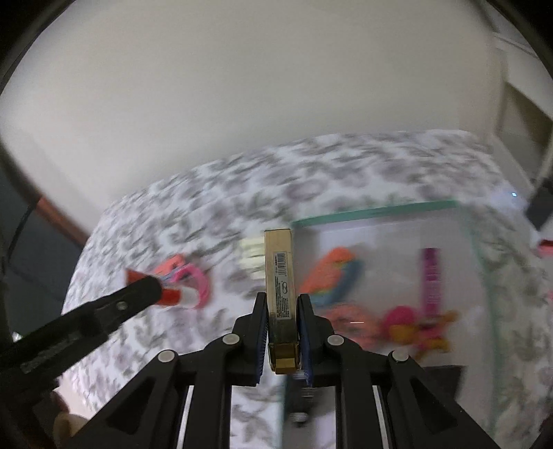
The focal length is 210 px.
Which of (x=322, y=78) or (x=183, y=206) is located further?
(x=183, y=206)

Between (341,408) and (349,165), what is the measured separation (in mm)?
354

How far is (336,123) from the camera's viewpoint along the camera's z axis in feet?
1.268

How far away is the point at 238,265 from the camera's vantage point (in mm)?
301

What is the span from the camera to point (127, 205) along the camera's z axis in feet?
1.896

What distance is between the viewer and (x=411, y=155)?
30.5 centimetres

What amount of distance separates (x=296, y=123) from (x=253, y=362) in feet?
1.473

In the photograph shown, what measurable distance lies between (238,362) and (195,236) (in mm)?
329

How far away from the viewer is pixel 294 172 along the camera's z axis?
367 mm

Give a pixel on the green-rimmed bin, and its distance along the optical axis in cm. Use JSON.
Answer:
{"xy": [377, 210], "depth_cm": 24.3}

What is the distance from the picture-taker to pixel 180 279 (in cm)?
32.2

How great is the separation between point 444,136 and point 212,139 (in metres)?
0.537

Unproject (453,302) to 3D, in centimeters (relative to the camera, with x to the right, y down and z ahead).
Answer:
(19.6, 6.6, 17.5)

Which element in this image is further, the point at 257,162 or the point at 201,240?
the point at 257,162

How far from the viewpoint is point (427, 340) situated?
0.489 ft

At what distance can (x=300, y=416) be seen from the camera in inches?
5.70

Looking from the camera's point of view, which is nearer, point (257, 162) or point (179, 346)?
point (179, 346)

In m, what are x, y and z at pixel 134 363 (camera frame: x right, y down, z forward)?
(-0.254, 0.210, 0.261)

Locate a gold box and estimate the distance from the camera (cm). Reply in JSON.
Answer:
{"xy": [279, 273], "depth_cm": 11.5}
